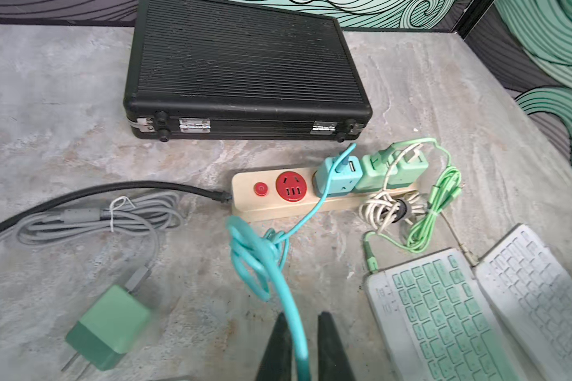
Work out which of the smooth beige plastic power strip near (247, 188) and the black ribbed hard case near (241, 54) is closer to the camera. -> smooth beige plastic power strip
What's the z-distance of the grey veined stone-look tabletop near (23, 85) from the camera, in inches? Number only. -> 12.9
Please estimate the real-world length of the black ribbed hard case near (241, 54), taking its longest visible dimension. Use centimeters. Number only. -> 29.1
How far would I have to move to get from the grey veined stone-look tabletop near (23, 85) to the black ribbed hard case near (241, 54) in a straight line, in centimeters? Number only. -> 25.6
